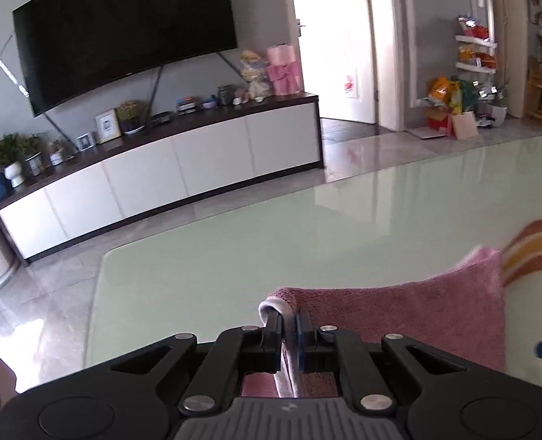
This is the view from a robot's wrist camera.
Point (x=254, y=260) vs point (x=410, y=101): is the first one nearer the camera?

Yes

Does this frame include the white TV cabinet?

Yes

